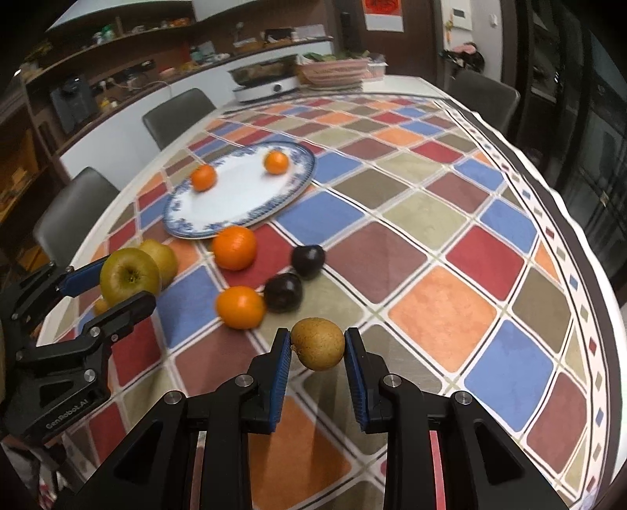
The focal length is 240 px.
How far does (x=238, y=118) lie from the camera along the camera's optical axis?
21.89 inches

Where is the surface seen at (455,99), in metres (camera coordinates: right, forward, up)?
(0.455, 0.545, 0.560)

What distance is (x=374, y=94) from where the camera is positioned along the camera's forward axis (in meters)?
0.547

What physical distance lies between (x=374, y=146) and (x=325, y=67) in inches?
18.54

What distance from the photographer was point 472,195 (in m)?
0.231

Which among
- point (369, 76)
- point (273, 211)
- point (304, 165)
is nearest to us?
point (273, 211)

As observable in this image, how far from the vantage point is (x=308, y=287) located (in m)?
0.188

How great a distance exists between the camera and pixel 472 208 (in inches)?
8.62

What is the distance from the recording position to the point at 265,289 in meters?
0.169

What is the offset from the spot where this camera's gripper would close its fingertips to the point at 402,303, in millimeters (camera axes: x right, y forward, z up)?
(61, 39, 13)

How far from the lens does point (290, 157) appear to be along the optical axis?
30.9 cm

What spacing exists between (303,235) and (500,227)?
20.7cm

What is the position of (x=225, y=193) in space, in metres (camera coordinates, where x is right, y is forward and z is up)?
(-0.122, 0.293, 0.102)

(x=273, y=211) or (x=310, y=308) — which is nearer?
(x=310, y=308)

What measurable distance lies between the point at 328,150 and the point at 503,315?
30.7 centimetres

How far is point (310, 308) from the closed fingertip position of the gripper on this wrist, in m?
0.049

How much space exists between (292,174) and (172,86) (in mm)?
1441

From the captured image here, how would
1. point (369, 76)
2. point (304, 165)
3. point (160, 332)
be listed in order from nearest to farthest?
point (160, 332)
point (304, 165)
point (369, 76)

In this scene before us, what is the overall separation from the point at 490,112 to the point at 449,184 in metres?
0.473

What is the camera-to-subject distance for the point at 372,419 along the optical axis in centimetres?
6.3

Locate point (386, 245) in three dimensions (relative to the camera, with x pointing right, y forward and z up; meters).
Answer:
(0.060, 0.203, 0.022)

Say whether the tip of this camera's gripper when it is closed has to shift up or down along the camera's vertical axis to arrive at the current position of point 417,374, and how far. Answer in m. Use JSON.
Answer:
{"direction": "down", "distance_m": 0.030}

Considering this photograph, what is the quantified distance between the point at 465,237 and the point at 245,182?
10.71 inches

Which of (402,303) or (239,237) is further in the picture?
(239,237)

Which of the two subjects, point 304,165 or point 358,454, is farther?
point 304,165

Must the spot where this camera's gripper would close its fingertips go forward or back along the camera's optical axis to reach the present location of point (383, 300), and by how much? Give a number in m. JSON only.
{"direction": "forward", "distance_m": 0.043}

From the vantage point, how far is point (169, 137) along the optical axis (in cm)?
69.8
